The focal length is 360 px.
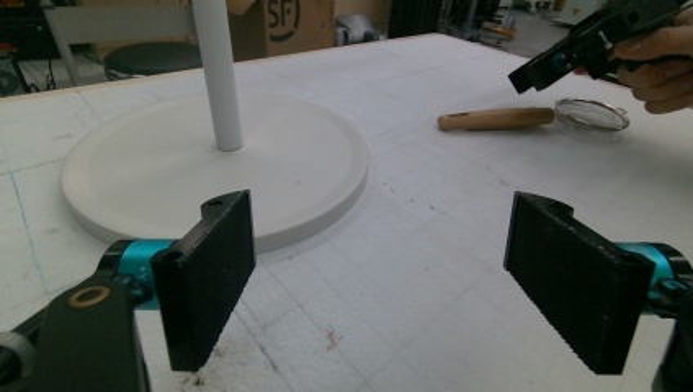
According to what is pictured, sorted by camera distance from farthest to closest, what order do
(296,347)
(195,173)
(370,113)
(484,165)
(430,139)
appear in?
1. (370,113)
2. (430,139)
3. (484,165)
4. (195,173)
5. (296,347)

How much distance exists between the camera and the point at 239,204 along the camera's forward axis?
0.098 m

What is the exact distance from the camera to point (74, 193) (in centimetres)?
21.1

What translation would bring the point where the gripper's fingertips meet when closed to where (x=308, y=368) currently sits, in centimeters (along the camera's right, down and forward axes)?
(-2.6, 6.6, 3.6)

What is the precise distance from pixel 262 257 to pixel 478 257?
0.413ft

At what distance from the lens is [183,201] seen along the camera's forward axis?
0.702ft

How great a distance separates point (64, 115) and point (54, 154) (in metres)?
0.071

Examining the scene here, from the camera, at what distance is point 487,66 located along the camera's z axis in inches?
21.45

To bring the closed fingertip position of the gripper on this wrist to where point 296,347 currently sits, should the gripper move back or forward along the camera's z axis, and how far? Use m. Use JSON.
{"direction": "forward", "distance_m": 0.044}

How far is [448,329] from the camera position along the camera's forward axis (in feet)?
0.561

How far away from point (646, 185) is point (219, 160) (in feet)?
1.136

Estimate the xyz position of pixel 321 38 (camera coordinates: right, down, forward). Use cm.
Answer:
(-14.0, -86.5, 193.8)

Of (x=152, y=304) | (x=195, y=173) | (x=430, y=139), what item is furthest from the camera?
(x=430, y=139)

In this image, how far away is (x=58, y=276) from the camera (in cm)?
17.5

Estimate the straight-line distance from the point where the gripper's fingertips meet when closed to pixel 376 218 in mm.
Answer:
120

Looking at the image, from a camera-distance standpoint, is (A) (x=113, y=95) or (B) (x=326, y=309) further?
(A) (x=113, y=95)

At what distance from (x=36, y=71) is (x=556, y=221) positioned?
246.4 centimetres

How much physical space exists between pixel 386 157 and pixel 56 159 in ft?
0.808

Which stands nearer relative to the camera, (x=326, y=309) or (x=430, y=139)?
(x=326, y=309)

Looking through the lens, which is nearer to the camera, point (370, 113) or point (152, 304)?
point (152, 304)

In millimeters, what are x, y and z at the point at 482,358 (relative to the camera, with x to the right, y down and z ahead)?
(62, 74, 160)

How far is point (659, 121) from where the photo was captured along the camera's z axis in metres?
0.420

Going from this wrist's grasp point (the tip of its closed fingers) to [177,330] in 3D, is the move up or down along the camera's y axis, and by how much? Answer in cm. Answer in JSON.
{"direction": "down", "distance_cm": 1.9}

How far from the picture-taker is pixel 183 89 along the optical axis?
14.77 inches

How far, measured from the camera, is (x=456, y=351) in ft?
0.530

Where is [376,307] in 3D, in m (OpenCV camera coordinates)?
(0.015, 0.056, 0.178)

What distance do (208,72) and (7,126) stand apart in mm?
195
